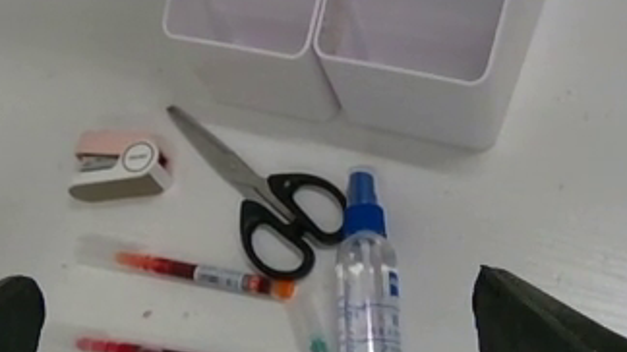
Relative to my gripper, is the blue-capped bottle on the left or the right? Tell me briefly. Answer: Right.
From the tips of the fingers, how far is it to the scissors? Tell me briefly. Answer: 30.0cm away.
